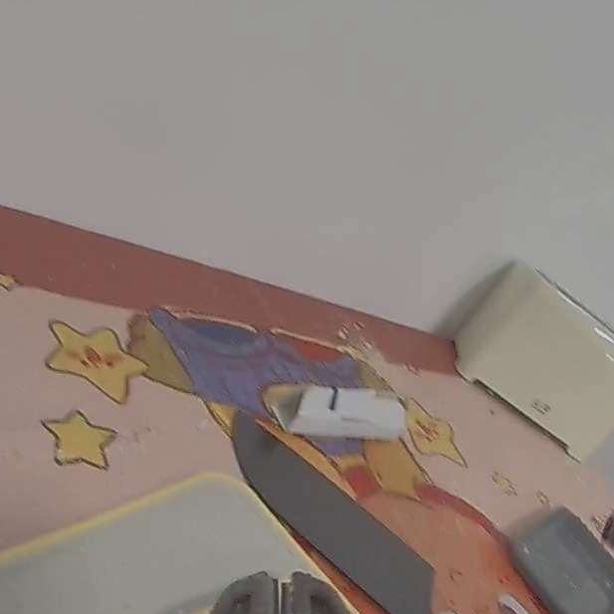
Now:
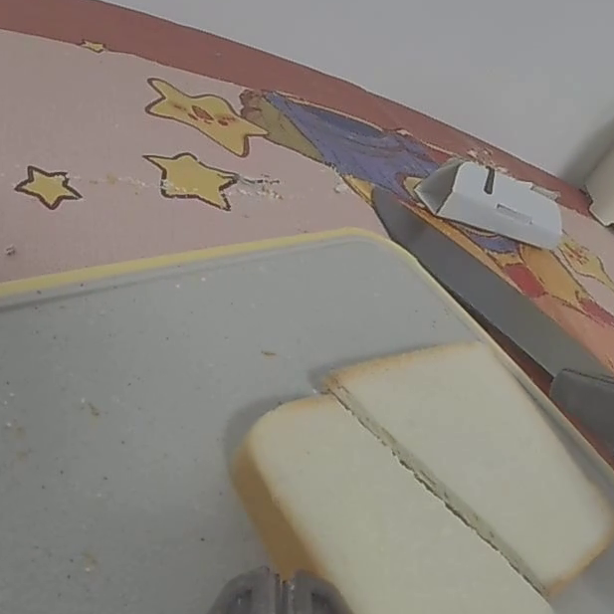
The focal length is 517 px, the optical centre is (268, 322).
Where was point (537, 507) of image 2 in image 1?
out of view
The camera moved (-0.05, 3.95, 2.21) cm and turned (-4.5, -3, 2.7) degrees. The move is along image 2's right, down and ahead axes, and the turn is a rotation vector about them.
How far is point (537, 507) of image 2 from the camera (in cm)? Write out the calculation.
Match in image 1: out of view, so can't triangulate
Depth ≈ 12.8 cm
